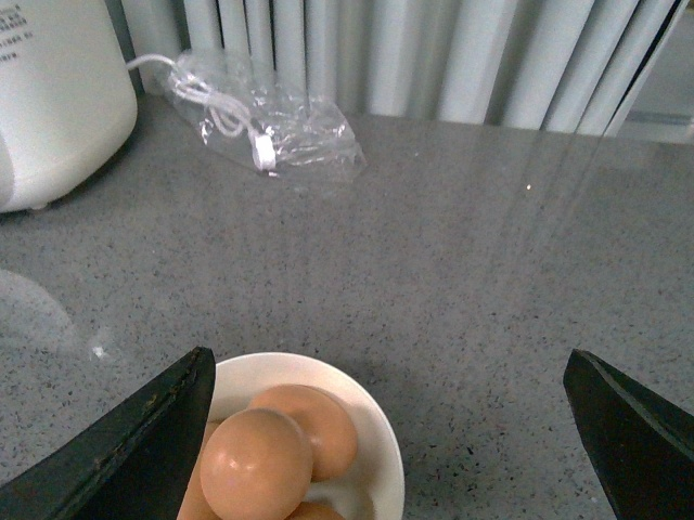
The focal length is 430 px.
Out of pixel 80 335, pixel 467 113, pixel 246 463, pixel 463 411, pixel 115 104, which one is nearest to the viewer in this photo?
pixel 246 463

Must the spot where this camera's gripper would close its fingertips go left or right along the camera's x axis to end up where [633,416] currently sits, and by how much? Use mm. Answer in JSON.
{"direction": "right", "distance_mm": 45}

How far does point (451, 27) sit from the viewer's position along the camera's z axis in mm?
476

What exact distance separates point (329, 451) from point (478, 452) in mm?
92

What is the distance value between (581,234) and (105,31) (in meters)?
0.442

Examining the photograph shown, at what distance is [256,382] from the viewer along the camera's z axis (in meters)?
0.216

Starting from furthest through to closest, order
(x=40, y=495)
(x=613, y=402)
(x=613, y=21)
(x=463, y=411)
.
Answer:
(x=613, y=21), (x=463, y=411), (x=613, y=402), (x=40, y=495)

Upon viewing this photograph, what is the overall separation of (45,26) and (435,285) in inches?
12.82

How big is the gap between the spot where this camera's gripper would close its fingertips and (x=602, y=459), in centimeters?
4.9

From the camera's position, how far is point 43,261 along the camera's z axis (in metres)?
0.317

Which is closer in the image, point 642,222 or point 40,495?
point 40,495

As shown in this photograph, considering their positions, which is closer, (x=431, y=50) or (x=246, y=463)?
(x=246, y=463)

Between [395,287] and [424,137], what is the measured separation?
0.794 ft

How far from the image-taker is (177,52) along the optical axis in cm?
49.7

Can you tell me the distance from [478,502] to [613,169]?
40.0 centimetres

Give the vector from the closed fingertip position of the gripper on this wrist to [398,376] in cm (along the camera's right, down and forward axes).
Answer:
(2.3, 4.6, 16.7)

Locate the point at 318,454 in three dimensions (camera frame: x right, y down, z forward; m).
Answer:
(-0.013, 0.085, 0.194)

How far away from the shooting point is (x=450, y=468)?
0.751ft

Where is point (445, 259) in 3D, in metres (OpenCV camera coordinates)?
(0.078, -0.005, 0.347)

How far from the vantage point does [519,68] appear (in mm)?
501

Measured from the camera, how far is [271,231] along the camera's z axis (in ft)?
1.179

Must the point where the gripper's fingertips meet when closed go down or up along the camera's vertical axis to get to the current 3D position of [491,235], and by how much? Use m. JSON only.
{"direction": "up", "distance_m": 0.048}

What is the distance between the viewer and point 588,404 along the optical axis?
0.302 ft

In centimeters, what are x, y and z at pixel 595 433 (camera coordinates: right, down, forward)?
(5.2, 3.5, 8.9)

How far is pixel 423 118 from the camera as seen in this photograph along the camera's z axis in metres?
0.527

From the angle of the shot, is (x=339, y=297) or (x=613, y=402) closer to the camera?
(x=613, y=402)

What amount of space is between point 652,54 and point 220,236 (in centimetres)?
49.0
